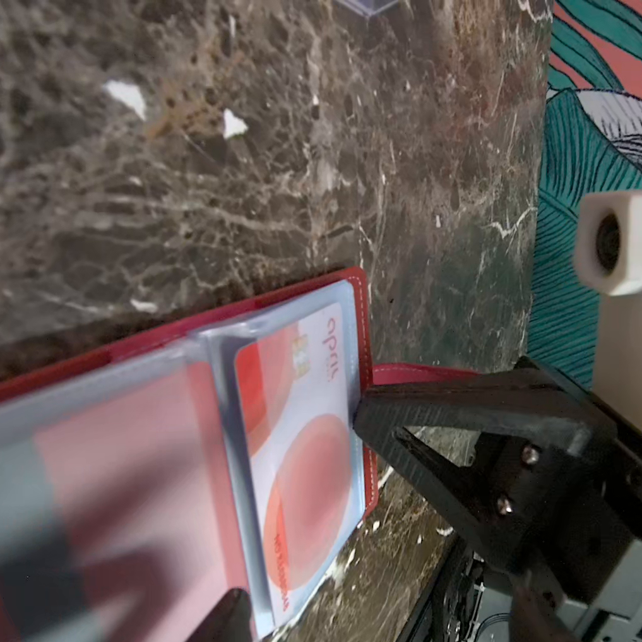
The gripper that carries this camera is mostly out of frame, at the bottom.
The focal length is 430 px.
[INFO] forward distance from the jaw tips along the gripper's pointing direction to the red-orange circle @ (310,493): 49 millimetres
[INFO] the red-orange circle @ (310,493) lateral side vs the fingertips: Left
